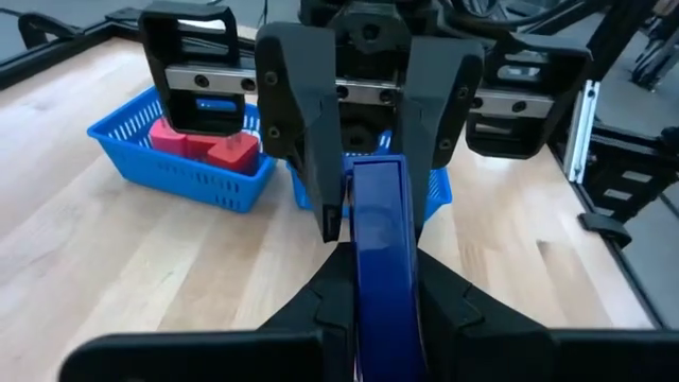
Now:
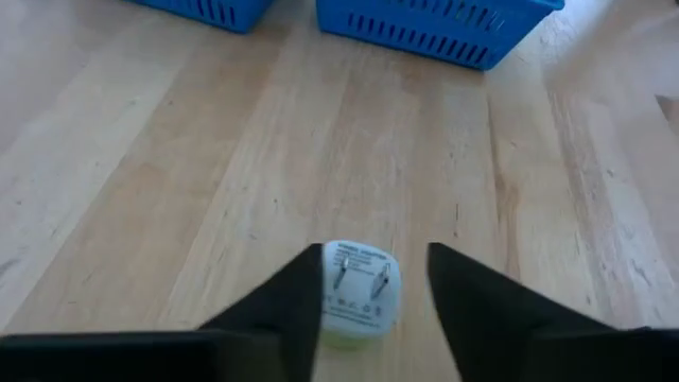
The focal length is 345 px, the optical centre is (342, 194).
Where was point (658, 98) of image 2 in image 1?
[537, 242]
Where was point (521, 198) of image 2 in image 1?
hidden
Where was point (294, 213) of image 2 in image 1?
hidden
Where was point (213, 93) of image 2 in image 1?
[225, 261]
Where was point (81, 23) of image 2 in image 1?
[136, 212]
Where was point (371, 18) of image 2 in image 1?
hidden
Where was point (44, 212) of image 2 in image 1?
hidden
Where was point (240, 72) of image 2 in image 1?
[242, 243]
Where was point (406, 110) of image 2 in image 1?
hidden
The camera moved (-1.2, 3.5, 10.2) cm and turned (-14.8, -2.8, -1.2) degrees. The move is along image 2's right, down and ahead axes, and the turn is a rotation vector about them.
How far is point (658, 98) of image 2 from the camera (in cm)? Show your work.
In image 1: (537, 242)
Lens distortion: small
With the camera's turn undone = (537, 242) rotated by (14.8, 2.8, 1.2) degrees = (559, 157)
Parallax in x = 559 - 658 = -99 px
Pixels from centre = 559 - 342 = 217 px
Depth = (focal length * move right - pixels from centre * move ahead) / parallax = (345 * (-1.2) - 217 * 10.2) / (-99) = (-414 - 2213.4) / (-99) = -2627.4 / (-99) = 26.5 cm
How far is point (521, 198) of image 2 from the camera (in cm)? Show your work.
In image 1: hidden, so can't triangulate
Depth by eye ≈ 18.7 cm
